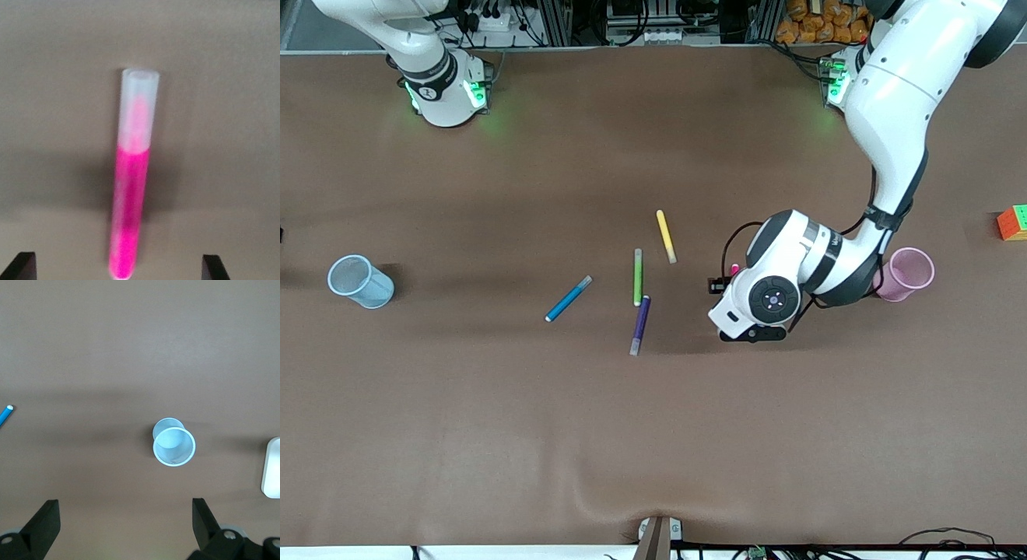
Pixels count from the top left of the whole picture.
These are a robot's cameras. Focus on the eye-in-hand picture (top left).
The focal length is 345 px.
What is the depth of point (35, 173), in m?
0.181
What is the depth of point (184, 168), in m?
0.179
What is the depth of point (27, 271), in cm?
14.5
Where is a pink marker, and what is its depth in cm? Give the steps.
Location: (130, 191)
Opposite edges: (114, 174), (147, 178)
Apparent size = √((147 − 114)² + (178 − 174)²) = 33 px
Real size ≈ 1.7 cm
Depth = focal length × real size ÷ apparent size = 345 × 1.7 ÷ 33 = 17.8 cm
